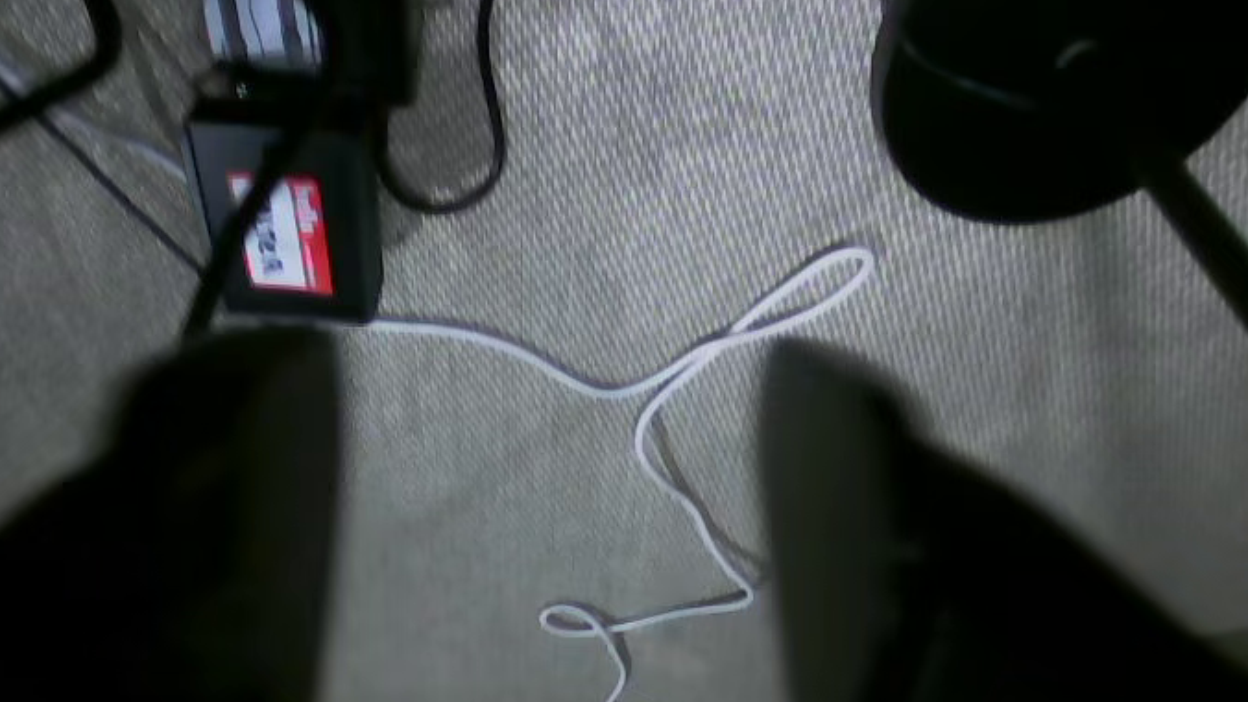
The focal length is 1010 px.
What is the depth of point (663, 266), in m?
0.660
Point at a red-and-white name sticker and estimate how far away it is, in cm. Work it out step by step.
Location: (285, 244)
Endpoints: (277, 187), (292, 291)
Span in the image = √((292 − 277)² + (291 − 187)²) = 105 px
Actual span ≈ 5.9 cm
Distance from the camera = focal length × actual span ÷ span in the image = 1010 × 5.9 ÷ 105 = 56.8 cm
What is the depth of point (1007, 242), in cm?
64.5
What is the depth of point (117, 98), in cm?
57.9
